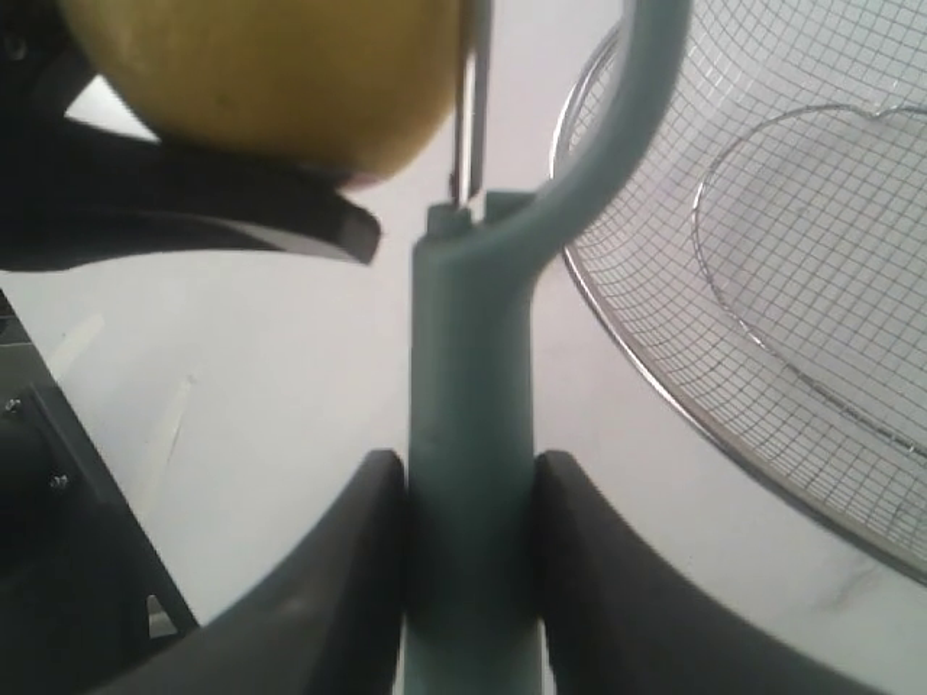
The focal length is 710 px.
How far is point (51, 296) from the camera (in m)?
0.492
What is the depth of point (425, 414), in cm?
10.3
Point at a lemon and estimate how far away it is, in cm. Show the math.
Location: (339, 86)
Edge pixels: (116, 89), (454, 89)
Apparent span = 454 − 116 = 338 px
Actual span ≈ 4.4 cm
Distance = focal length × actual span / apparent span = 710 × 4.4 / 338 = 9.2 cm
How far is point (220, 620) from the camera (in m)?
0.073
